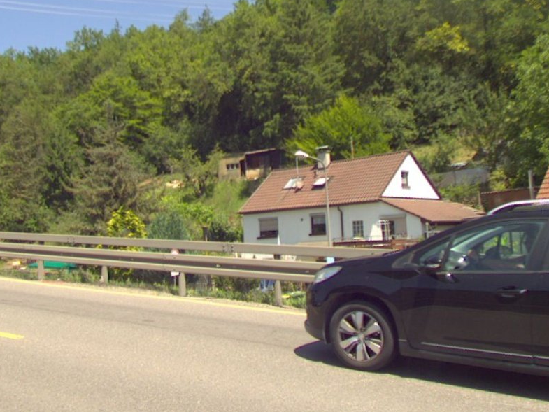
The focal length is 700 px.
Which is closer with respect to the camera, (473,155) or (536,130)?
(536,130)

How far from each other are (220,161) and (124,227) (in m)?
29.0

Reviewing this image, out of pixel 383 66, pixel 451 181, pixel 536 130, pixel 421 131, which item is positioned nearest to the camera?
pixel 536 130

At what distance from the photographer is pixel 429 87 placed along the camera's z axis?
2595 inches

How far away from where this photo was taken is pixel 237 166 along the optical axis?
73563 millimetres

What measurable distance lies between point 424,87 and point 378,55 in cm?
640

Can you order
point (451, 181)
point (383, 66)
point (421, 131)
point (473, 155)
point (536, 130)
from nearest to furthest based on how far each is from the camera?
point (536, 130)
point (451, 181)
point (473, 155)
point (421, 131)
point (383, 66)

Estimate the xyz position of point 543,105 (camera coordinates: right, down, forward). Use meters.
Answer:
(16.16, -6.00, 45.33)

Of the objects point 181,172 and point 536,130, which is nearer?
point 536,130

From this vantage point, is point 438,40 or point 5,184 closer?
point 438,40

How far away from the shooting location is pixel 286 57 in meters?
62.9

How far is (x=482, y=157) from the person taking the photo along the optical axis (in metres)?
51.0

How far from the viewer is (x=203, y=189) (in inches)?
2805

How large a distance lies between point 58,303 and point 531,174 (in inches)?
1398

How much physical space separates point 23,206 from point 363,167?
40545 mm

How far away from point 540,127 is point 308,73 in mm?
24219

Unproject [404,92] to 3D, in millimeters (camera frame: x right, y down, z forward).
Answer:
(10171, -8877, 57813)

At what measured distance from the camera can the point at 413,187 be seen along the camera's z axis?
142 feet

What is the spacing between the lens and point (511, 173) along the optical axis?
46.4 metres

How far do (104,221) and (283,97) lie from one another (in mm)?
28454

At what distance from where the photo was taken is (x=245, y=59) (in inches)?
3149

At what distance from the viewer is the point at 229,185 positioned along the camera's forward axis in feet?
232

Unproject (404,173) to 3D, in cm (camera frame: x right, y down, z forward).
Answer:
(747, -187, 4267)
